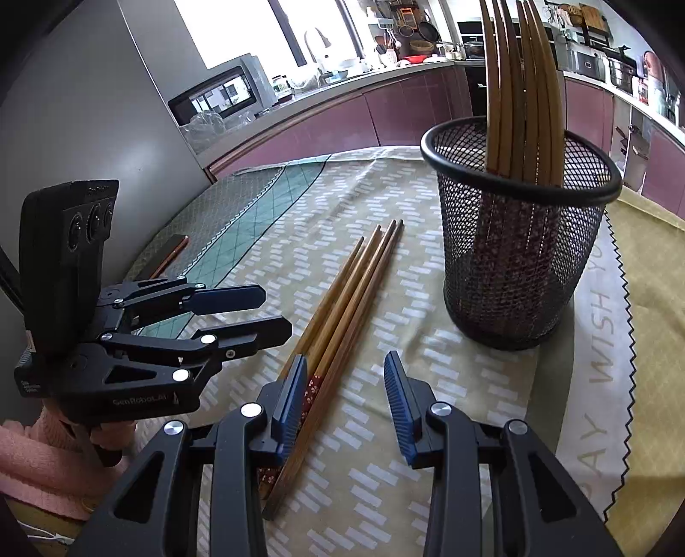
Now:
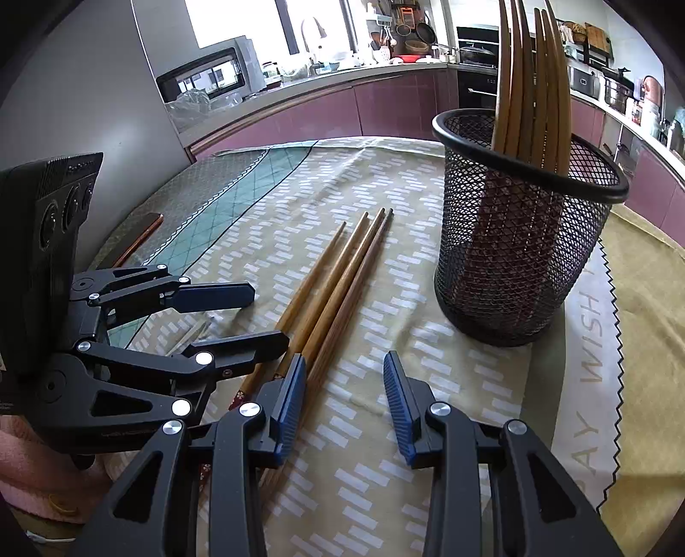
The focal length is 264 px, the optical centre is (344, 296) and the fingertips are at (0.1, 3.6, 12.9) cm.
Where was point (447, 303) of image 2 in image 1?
[454, 311]
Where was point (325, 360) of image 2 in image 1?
[340, 369]
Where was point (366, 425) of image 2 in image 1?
[378, 428]
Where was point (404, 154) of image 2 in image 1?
[414, 162]
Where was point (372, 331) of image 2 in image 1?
[384, 340]
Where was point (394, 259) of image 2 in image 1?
[405, 270]
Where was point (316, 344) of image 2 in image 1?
[331, 354]
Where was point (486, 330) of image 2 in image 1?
[492, 335]
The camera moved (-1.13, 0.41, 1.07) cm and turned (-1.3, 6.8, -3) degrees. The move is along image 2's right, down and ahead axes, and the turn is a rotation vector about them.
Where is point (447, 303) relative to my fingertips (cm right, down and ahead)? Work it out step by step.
In image 1: (454, 311)
Lens distortion: small
Corrected for the turn = (454, 311) rotated by (1.3, -6.8, 3) degrees = (418, 309)
Shift in x = 418 - 447 = -29 px
Pixels from centre = 418 - 344 = 74 px
Depth = (focal length * move right - pixels from centre * move ahead) / shift = (264 * (-1.13) - 74 * 1.07) / (-29) = (-298.32 - 79.18) / (-29) = -377.5 / (-29) = 13.0 cm
Right of the camera ~ 5.4 cm
Down from the camera ~ 0.4 cm
From the fingertips = (right, down, depth) - fingertips = (5.4, 0.4, 13.0) - (0.1, 3.6, 12.9) = (5.3, -3.2, 0.1) cm
Is that point where the fingertips would close? no
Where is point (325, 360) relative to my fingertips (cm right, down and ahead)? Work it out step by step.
In image 1: (340, 369)
Lens distortion: small
Corrected for the turn = (340, 369) rotated by (1.3, -6.8, 3) degrees = (305, 362)
Shift in x = 305 - 325 = -20 px
Pixels from centre = 305 - 344 = -39 px
Depth = (focal length * move right - pixels from centre * move ahead) / shift = (264 * (-1.13) - (-39) * 1.07) / (-20) = (-298.32 - (-41.73)) / (-20) = -256.59 / (-20) = 12.8 cm
Right of the camera = (x - centre x) * depth / focal length = (325 - 344) * 12.8 / 264 = -0.9 cm
Down from the camera = (y - centre y) * depth / focal length = (360 - 296) * 12.8 / 264 = 3.1 cm
From the fingertips = (right, down, depth) - fingertips = (-0.9, 3.1, 12.8) - (0.1, 3.6, 12.9) = (-1.0, -0.5, -0.1) cm
Is that point where the fingertips would close? yes
